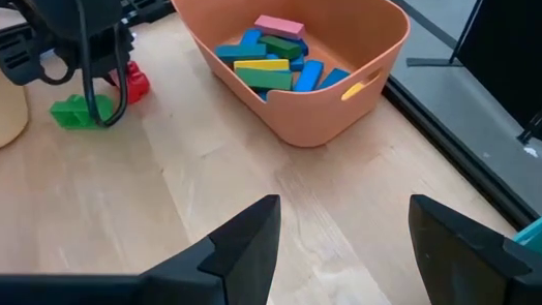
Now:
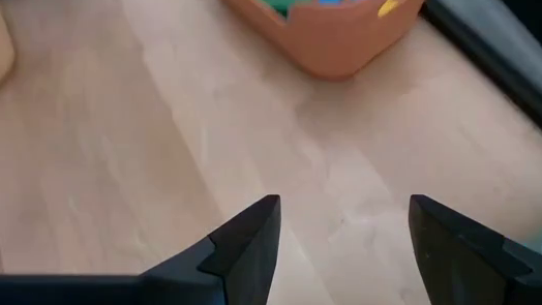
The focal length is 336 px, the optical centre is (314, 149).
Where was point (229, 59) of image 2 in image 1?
[218, 128]
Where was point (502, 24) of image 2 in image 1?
[474, 94]
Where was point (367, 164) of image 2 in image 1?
[334, 225]
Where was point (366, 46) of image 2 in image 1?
[335, 122]
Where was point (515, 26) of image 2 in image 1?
[486, 96]
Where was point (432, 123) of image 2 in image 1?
[392, 189]
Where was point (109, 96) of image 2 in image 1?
[108, 158]
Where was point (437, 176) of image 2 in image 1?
[395, 236]
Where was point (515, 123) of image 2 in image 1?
[463, 190]
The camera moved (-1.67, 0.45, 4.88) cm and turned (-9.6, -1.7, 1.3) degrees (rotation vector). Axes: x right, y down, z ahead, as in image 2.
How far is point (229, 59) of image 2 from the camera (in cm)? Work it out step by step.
Same point in image 1: (218, 128)
Lens distortion: small
Without the rotation = (218, 128) rotated by (9.6, 1.7, -1.3) degrees = (225, 73)
Disparity in y = 73 − 59 = 14 px
Pixels from centre = 73 − 149 = -76 px
Depth = (focal length × move down − pixels from centre × move ahead) / disparity = (336 × 0.45 − (-76) × 4.88) / 14 = (151.2 − (-370.88)) / 14 = 522.08 / 14 = 37.3 cm
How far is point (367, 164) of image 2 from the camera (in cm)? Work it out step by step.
Same point in image 1: (334, 225)
Lens distortion: small
Without the rotation = (334, 225) rotated by (9.6, 1.7, -1.3) degrees = (345, 167)
Disparity in x = 345 − 367 = -22 px
Pixels from centre = 345 − 314 = 31 px
Depth = (focal length × move right − pixels from centre × move ahead) / disparity = (336 × (-1.67) − 31 × 4.88) / (-22) = (-561.12 − 151.28) / (-22) = -712.4 / (-22) = 32.4 cm
